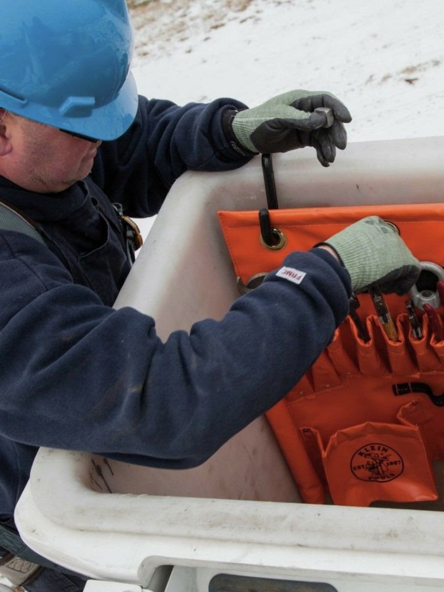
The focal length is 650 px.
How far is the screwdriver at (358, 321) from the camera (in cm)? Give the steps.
Edges: (352, 294), (366, 342)
Actual size across the view ≈ 8.9 cm
Size in the image = √((366 - 352)² + (342 - 294)²) = 50 px
Depth = focal length × actual size / size in the image = 650 × 8.9 / 50 = 115.7 cm
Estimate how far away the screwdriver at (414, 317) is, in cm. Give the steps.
Edges: (408, 299), (420, 339)
Actual size across the view ≈ 7.3 cm
Size in the image = √((420 - 408)² + (339 - 299)²) = 42 px
Depth = focal length × actual size / size in the image = 650 × 7.3 / 42 = 113.0 cm
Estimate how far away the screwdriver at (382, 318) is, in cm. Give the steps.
Edges: (374, 290), (394, 341)
Actual size across the view ≈ 9.6 cm
Size in the image = √((394 - 374)² + (341 - 290)²) = 55 px
Depth = focal length × actual size / size in the image = 650 × 9.6 / 55 = 113.5 cm
